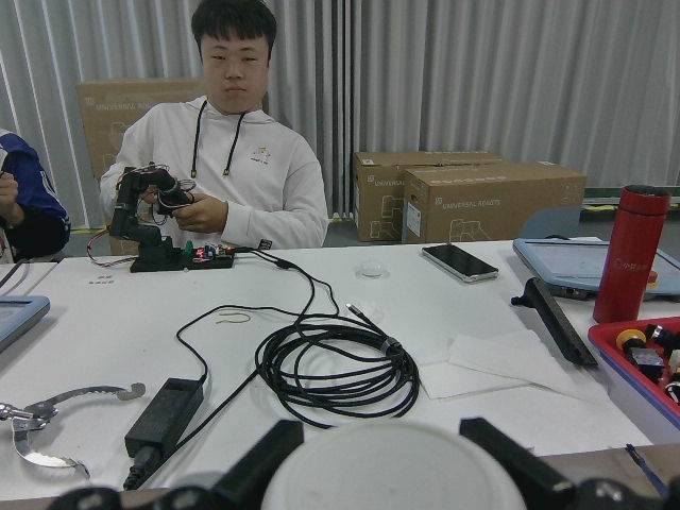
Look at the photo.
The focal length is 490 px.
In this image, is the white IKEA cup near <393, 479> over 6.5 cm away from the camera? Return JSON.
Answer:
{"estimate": true}
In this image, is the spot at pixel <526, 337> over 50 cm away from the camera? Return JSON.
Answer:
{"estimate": true}
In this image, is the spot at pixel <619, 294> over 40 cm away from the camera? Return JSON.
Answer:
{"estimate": true}
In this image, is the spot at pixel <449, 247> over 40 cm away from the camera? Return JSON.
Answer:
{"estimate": true}
